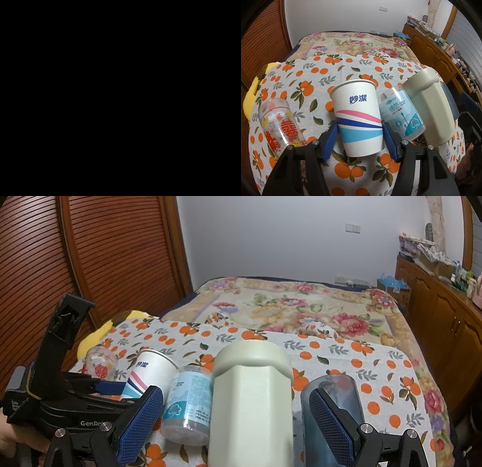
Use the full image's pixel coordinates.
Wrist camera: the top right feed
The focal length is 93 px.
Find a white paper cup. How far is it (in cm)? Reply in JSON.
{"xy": [358, 117], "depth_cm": 9.4}
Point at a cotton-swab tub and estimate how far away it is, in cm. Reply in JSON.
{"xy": [402, 114], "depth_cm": 11.0}
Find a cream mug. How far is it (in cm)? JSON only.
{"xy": [430, 108], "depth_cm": 11.4}
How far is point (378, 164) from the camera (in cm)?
12.0
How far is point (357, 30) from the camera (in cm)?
154.1
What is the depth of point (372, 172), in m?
0.112
